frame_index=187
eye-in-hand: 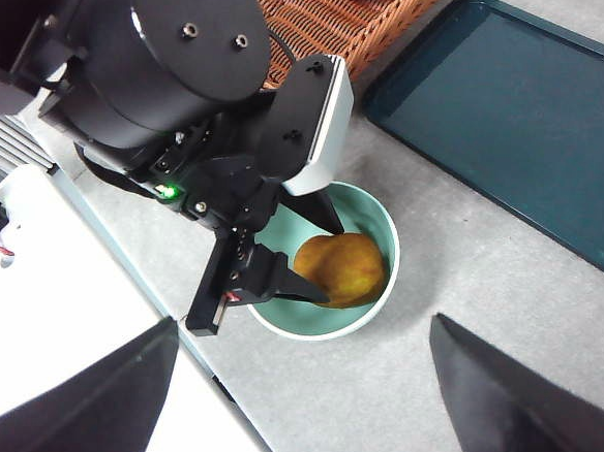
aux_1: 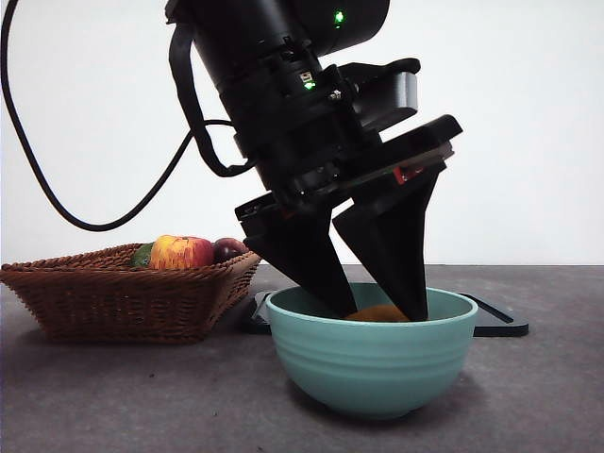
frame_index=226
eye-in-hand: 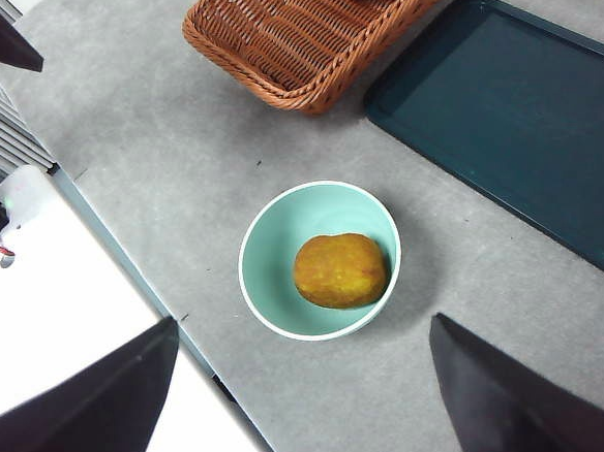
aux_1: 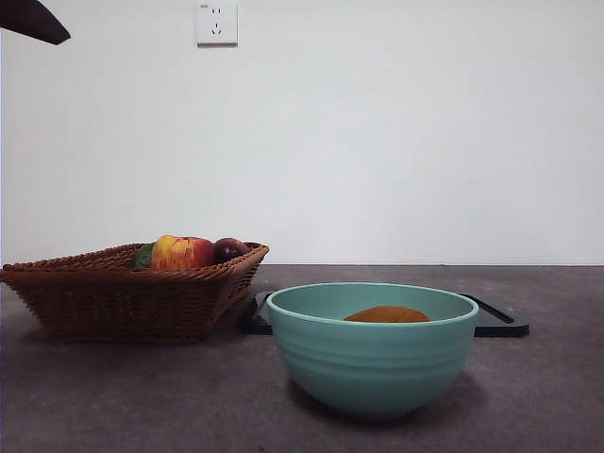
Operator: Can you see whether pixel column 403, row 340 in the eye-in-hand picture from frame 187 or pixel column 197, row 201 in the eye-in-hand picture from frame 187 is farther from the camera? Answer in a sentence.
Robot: It would be pixel column 403, row 340 in the eye-in-hand picture from frame 187.
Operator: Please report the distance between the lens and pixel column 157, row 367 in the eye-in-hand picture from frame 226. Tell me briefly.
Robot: 108 millimeters from the camera.
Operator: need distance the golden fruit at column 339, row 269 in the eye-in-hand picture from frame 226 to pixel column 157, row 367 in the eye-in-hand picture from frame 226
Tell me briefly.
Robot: Around 235 millimeters, point to point.
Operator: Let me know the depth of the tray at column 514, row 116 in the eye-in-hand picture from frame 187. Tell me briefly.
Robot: The depth is 383 millimeters.
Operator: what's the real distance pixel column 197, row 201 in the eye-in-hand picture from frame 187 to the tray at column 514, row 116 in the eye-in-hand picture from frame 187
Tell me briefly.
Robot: I get 278 millimeters.
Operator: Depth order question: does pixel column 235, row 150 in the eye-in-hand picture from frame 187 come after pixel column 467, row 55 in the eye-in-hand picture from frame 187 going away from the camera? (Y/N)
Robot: N
